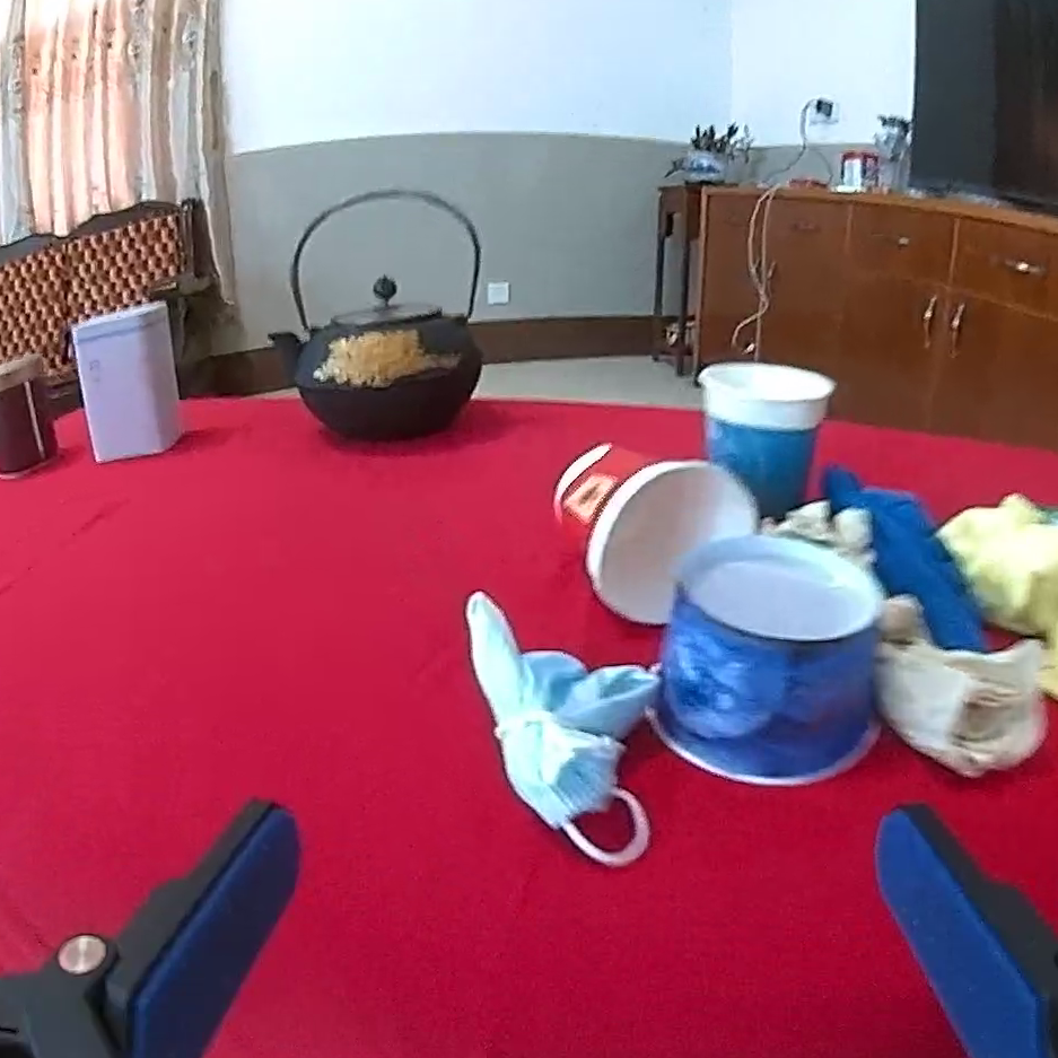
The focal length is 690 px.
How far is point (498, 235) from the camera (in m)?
2.411
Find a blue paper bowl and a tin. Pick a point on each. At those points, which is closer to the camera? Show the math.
Blue paper bowl: pixel (767, 670), depth: about 19.8 cm
Tin: pixel (124, 382), depth: about 46.3 cm
Compare the depths: 19.8 < 46.3
Answer: blue paper bowl
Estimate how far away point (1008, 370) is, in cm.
119.0
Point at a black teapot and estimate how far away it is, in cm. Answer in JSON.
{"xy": [387, 369], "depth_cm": 44.9}
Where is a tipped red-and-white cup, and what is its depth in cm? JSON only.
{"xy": [654, 529], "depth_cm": 27.5}
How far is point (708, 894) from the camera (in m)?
0.178
